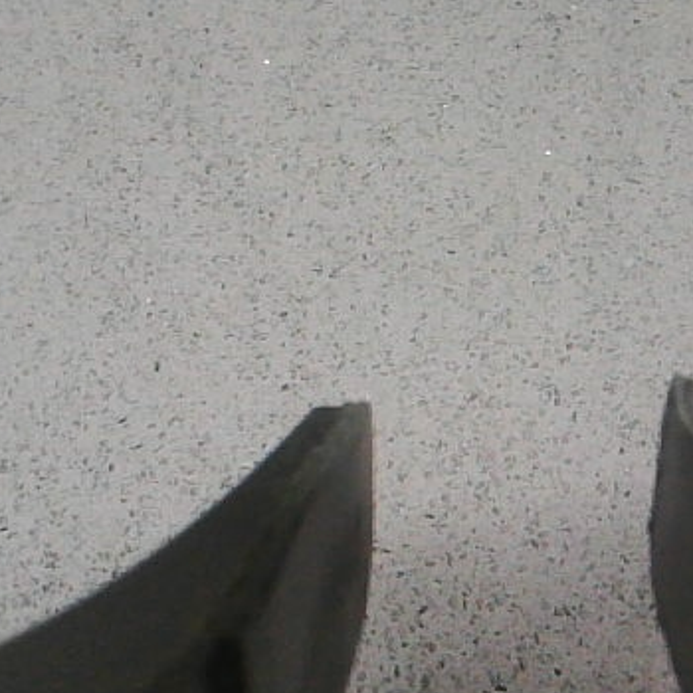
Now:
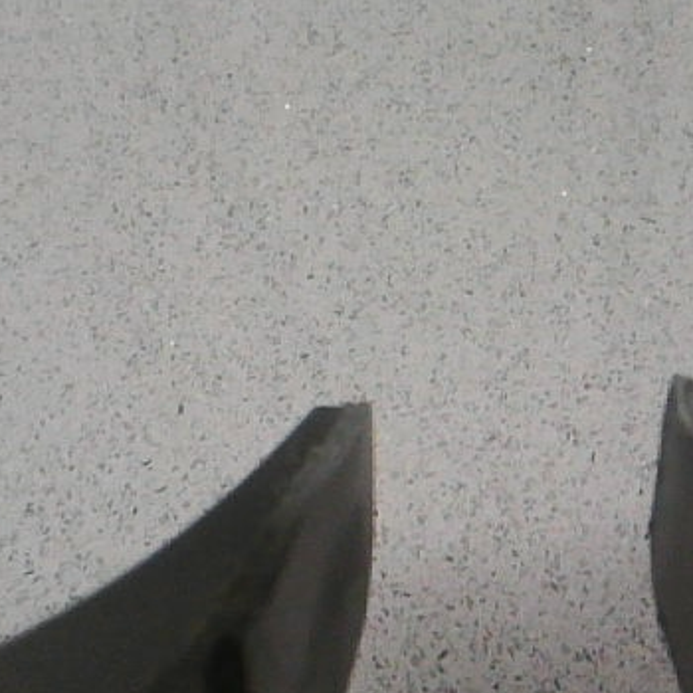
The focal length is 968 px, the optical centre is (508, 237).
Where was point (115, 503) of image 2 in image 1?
[91, 460]
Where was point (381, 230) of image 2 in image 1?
[362, 188]
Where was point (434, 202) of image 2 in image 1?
[416, 161]
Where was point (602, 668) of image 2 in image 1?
[581, 623]
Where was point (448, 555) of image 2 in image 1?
[428, 512]
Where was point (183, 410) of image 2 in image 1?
[159, 368]
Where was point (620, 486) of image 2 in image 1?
[602, 444]
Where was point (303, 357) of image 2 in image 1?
[282, 315]
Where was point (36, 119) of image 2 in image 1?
[8, 72]
